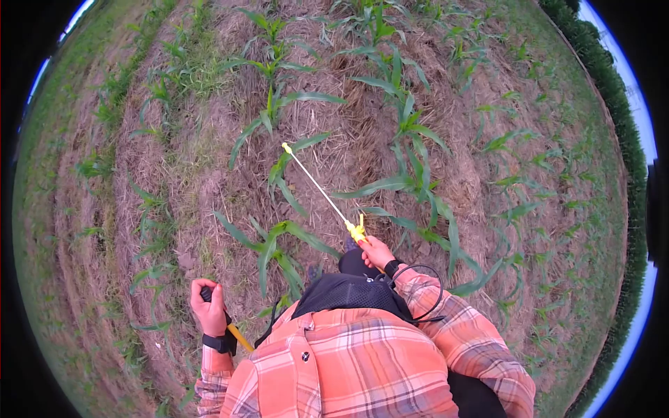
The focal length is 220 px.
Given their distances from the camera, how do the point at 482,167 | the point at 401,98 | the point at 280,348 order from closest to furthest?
the point at 280,348 → the point at 401,98 → the point at 482,167

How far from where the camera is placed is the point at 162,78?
29.49 inches

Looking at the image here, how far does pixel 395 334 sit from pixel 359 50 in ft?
3.856

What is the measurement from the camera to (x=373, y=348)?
0.661 ft

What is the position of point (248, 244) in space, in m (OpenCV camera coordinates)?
(-0.371, 0.128, 0.855)

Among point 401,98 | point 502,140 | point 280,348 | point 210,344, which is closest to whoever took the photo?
point 280,348

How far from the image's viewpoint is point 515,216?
3.385 ft

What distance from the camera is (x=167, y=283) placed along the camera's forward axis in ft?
3.246

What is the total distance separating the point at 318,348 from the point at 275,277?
961 millimetres

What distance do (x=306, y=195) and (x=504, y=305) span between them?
5.086 feet

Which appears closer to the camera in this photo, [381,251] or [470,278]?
[381,251]

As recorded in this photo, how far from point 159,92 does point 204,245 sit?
3.190ft

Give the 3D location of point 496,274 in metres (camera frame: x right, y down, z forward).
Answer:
(1.283, 0.480, 1.304)

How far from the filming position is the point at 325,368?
184mm

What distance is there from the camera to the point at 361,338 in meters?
0.221

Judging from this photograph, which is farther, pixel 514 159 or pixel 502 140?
pixel 514 159

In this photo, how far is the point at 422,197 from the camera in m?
0.845

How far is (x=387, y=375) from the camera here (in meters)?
0.164

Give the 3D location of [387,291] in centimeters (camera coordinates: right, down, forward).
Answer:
(9.4, 14.2, 36.4)

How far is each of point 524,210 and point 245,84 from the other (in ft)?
6.404

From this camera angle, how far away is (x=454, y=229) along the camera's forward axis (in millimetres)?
750

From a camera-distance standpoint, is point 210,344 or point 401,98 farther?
point 401,98

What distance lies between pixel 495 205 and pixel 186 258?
215.3 centimetres
